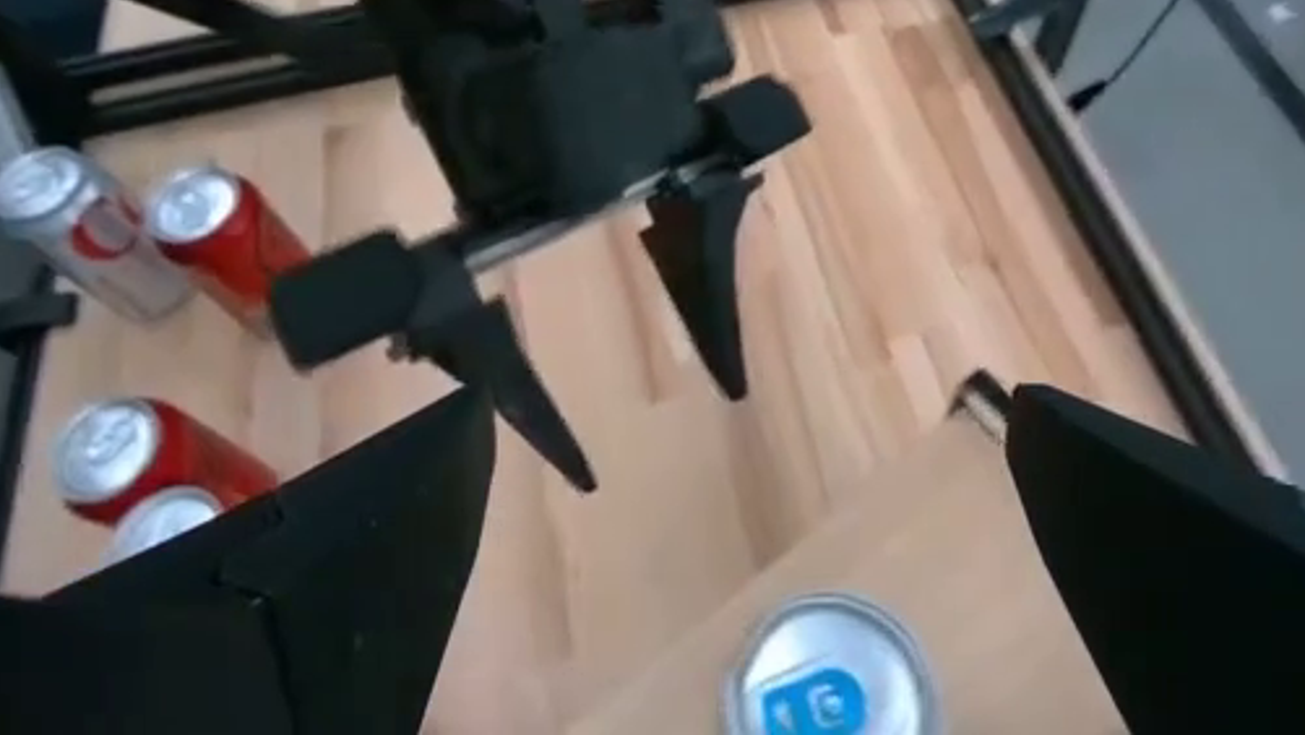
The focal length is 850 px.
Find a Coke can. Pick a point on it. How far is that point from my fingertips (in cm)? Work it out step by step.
Where the fingertips would meet: at (762, 415), depth ~ 10.9 cm
Coke can: at (58, 201), depth ~ 49.6 cm
Forward = object depth - fingertip depth = 49.6 - 10.9 = 38.7 cm
Right of the fingertips ~ -38.0 cm
Down from the fingertips ~ -6.0 cm
Total distance = sqrt(forward**2 + right**2 + down**2) = sqrt(38.7**2 + (-38.0)**2 + (-6.0)**2) = 54.6 cm
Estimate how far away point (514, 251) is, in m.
0.263
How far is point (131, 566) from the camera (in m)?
0.062
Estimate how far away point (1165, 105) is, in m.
1.726
